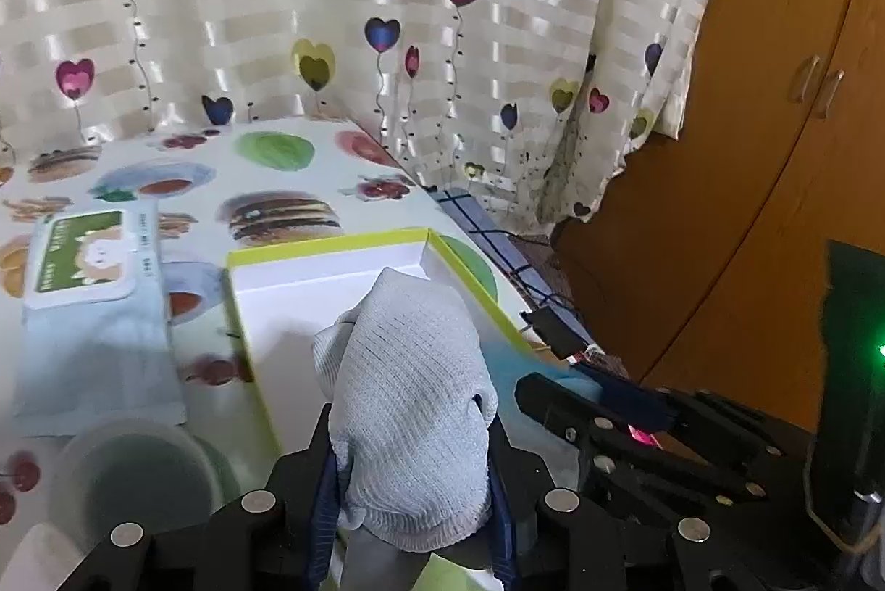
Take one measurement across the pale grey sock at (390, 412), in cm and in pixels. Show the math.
True size ≈ 3.8 cm
Opposite edges: (329, 422), (496, 395)
Size in pixels = √((496 - 329)² + (422 - 395)²) = 169 px
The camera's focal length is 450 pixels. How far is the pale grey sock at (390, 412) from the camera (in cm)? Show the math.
Depth = focal length · true size / size in pixels = 450 · 3.8 / 169 = 10.1 cm
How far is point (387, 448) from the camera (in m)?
0.088
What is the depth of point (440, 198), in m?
0.727
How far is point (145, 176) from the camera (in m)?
0.375
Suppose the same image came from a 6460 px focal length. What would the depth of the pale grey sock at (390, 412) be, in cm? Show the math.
Depth = focal length · true size / size in pixels = 6460 · 3.8 / 169 = 145.3 cm
